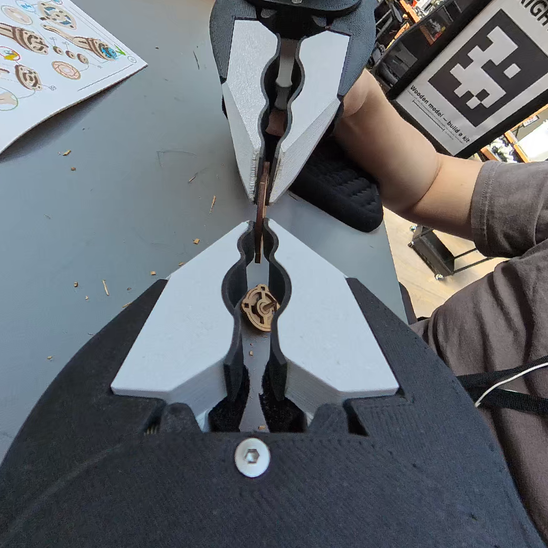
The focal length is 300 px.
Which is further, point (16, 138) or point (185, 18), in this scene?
point (185, 18)

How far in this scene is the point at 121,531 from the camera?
4.5 centimetres

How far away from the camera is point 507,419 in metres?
0.296

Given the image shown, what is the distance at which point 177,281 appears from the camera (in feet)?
0.309

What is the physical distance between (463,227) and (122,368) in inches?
17.42

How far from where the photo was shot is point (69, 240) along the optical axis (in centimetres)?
13.9

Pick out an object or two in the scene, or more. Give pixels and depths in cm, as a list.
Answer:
- grey table (79, 279): 13.6 cm
- small round wooden hub (260, 308): 18.6 cm

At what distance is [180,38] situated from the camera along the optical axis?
26.2 cm

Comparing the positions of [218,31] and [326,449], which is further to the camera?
[218,31]

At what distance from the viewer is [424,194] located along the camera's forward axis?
0.398 m

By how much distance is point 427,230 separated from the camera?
2.225 m

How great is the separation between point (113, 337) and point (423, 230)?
8.071ft

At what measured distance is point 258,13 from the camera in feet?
0.520

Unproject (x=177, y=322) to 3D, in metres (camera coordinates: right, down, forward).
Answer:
(-0.026, 0.013, 0.081)

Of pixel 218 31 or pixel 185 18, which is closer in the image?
pixel 218 31

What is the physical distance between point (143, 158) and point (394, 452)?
0.651ft

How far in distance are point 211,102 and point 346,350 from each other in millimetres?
259

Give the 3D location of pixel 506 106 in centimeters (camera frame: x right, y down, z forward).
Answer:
(48.3, -35.2, 61.9)
